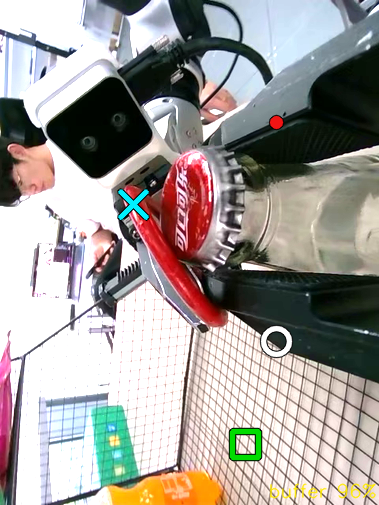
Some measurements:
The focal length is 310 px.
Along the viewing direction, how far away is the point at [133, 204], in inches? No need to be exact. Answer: 3 inches
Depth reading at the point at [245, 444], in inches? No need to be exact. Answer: 12 inches
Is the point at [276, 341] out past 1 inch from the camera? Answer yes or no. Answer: yes
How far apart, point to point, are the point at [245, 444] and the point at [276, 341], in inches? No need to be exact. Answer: 12 inches
